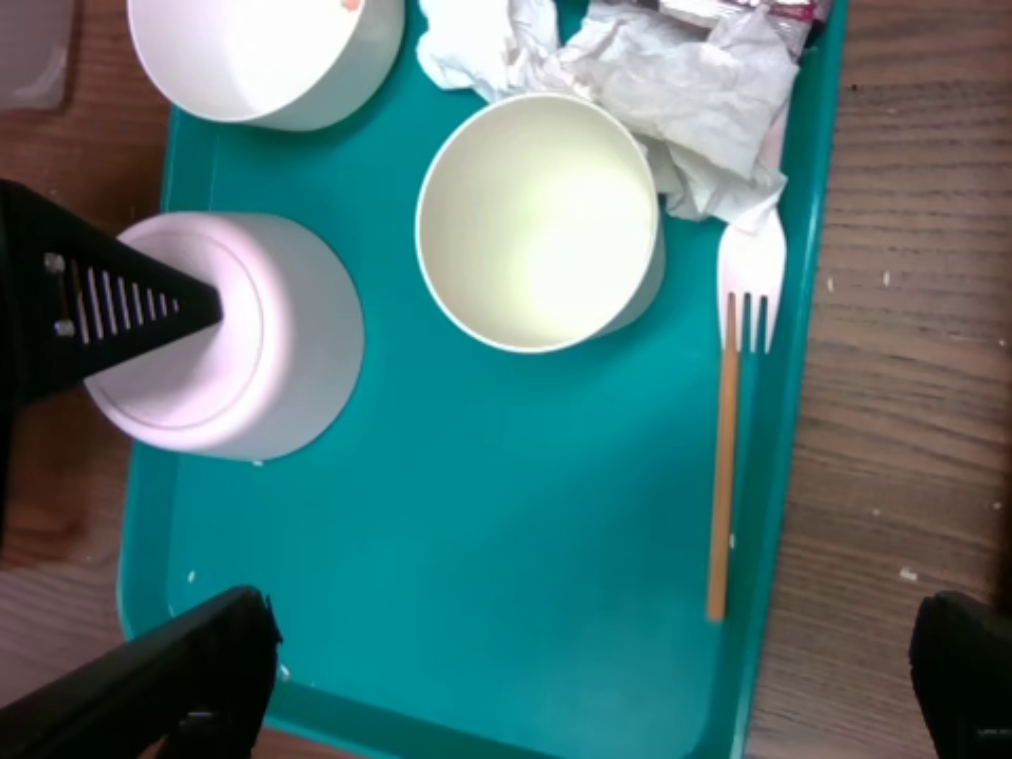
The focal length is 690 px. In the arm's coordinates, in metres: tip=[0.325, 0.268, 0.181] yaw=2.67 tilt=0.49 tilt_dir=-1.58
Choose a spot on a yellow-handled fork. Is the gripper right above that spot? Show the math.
Yellow-handled fork: at (724, 485)
Going straight down, the gripper lands at: (701, 465)
Error right in the image ≈ 0.009 m
Error up in the image ≈ -0.008 m
Image right, in the arm's axes = (cos(yaw), sin(yaw)) = (cos(2.67), sin(2.67)) = (-0.891, 0.454)
Image up, in the arm's axes = (-sin(yaw), cos(yaw)) = (-0.454, -0.891)
Move = error right · image right + error up · image up = 0.009 · (-0.891, 0.454) + (-0.008) · (-0.454, -0.891) = (-0.004, 0.011) m
New position = tip + move = (0.325, 0.268) + (-0.004, 0.011) = (0.321, 0.279) m
Distance to move = √((-0.004)² + 0.011²) = 0.012 m
Lined up (within 0.02 m)? 0.012 < 0.02, so yes
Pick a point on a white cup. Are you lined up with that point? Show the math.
White cup: at (538, 222)
Going straight down, the gripper lands at: (701, 465)
Error right in the image ≈ -0.060 m
Error up in the image ≈ 0.094 m
Image right, in the arm's axes = (cos(yaw), sin(yaw)) = (cos(2.67), sin(2.67)) = (-0.891, 0.454)
Image up, in the arm's axes = (-sin(yaw), cos(yaw)) = (-0.454, -0.891)
Move = error right · image right + error up · image up = -0.060 · (-0.891, 0.454) + 0.094 · (-0.454, -0.891) = (0.011, -0.111) m
New position = tip + move = (0.325, 0.268) + (0.011, -0.111) = (0.336, 0.157) m
Distance to move = √(0.011² + (-0.111)²) = 0.112 m
Lined up (within 0.02 m)? 0.112 ≥ 0.02, so no
